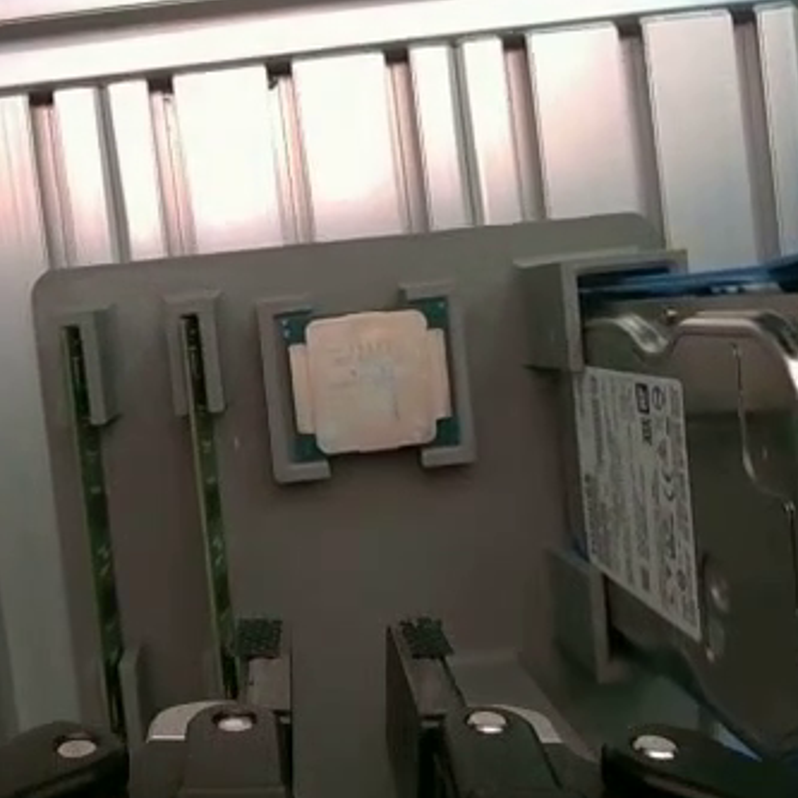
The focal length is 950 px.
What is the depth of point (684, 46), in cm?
31.8
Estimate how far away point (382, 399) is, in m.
0.297
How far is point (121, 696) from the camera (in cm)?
29.5
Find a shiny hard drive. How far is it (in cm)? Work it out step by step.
Position in the image: (705, 394)
Edge pixels: (699, 298), (726, 726)
Span in the image = sqrt((726 - 699)^2 + (726 - 298)^2) = 429 px
Actual span: about 9.6 cm
Depth = focal length * actual span / span in the image = 950 * 9.6 / 429 = 21.3 cm
